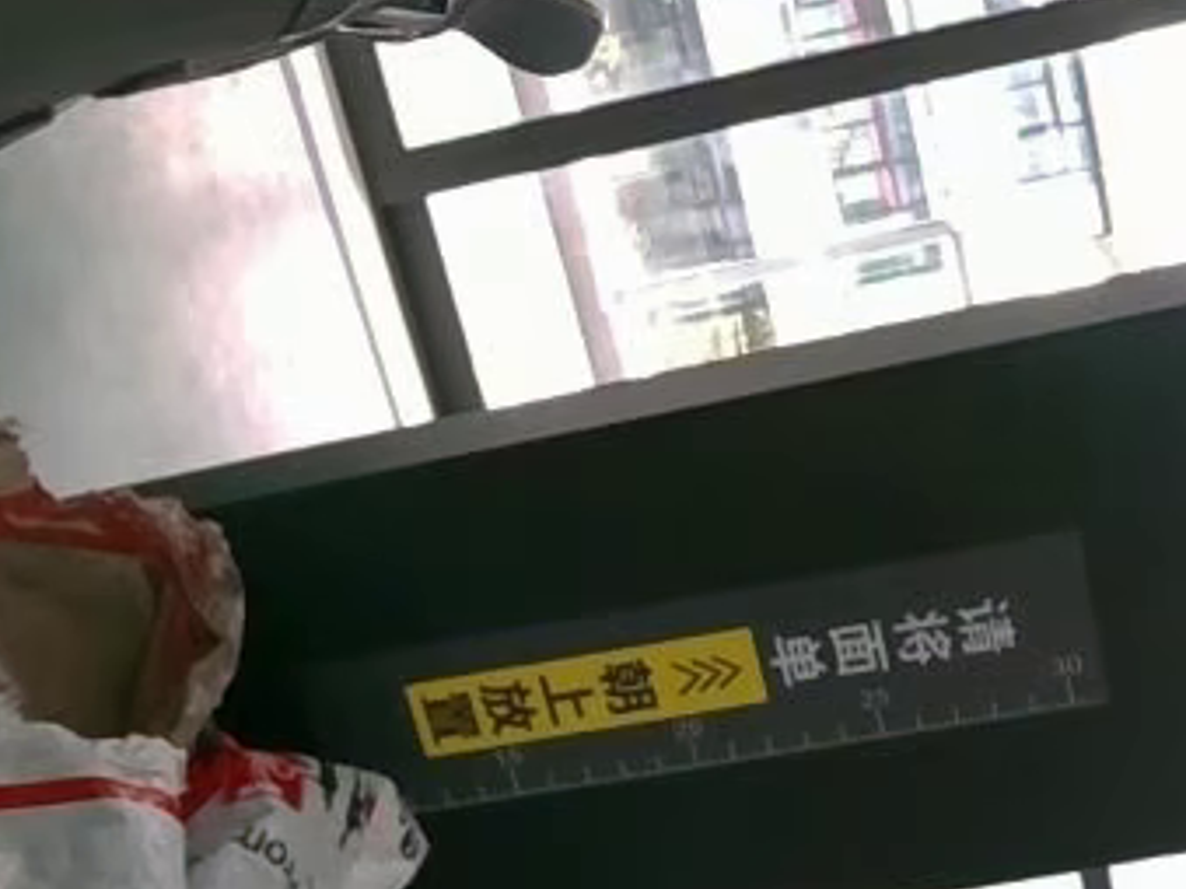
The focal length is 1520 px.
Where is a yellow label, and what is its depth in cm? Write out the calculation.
Location: (687, 673)
Opposite edges: (414, 723), (756, 665)
Span in the image = √((756 − 414)² + (723 − 665)²) = 347 px
True span ≈ 8.0 cm
Depth = focal length × true span ÷ span in the image = 1520 × 8.0 ÷ 347 = 35.0 cm
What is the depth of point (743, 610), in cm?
32.8
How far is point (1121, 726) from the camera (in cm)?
32.8
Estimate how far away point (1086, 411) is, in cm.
30.9
